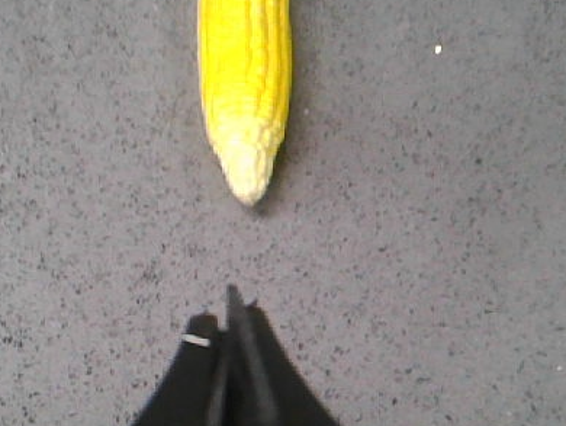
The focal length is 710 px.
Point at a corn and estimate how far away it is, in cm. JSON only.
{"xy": [245, 53], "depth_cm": 34.0}
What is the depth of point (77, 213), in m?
0.34
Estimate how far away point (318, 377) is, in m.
0.29
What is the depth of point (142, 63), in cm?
40.0
